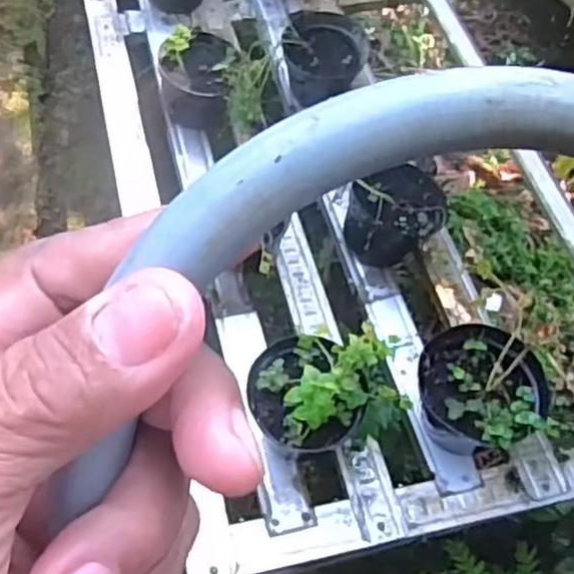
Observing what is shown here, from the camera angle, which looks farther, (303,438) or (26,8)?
(26,8)

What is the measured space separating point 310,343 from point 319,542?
0.279 meters

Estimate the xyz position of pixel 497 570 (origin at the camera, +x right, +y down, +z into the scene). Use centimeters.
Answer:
(34.4, 46.4, 120.2)

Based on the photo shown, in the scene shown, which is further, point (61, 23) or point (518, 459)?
point (61, 23)

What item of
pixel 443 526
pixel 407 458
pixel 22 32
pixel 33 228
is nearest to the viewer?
pixel 443 526

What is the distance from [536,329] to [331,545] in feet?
2.654

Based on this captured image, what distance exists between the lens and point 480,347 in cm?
108.5

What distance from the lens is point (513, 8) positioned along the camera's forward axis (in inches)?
77.23

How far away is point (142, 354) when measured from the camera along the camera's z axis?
11.8cm

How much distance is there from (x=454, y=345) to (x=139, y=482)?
3.184 feet

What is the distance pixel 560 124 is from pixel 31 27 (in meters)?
2.025

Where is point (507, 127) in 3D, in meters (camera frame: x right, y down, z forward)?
(0.042, -0.031, 0.138)

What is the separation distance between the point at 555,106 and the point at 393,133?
0.111ft

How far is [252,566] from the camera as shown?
0.980 metres

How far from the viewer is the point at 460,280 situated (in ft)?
3.999

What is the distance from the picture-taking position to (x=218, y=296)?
1.205 meters

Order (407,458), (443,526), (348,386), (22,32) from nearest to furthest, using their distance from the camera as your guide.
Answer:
(348,386) → (443,526) → (407,458) → (22,32)

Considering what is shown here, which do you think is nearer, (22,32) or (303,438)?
(303,438)

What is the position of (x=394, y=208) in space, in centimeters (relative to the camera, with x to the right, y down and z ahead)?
(18.7, -13.8, 124.5)

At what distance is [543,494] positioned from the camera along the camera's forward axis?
1.075 m

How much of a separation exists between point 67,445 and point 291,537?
37.36 inches

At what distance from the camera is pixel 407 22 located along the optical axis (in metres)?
1.992

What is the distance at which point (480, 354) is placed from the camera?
42.73 inches
